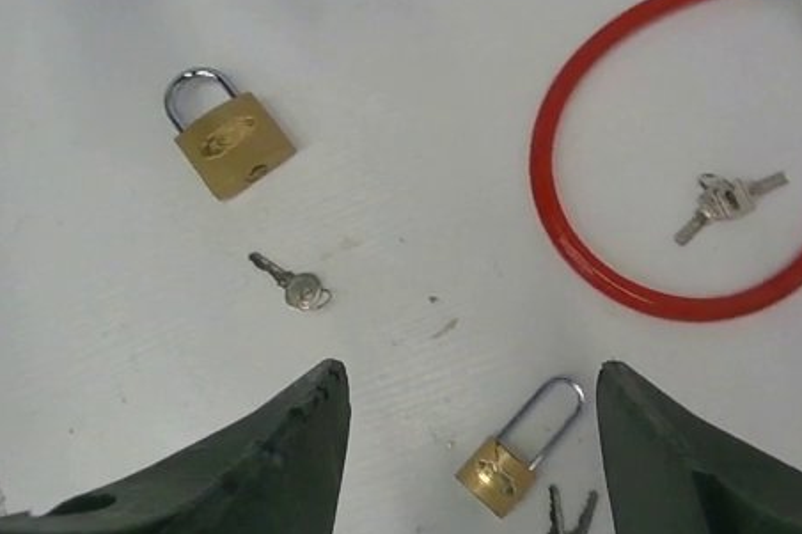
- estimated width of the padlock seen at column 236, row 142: 46 millimeters
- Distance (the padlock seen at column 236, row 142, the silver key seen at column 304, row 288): 84 millimeters
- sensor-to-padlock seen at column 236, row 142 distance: 357 millimeters
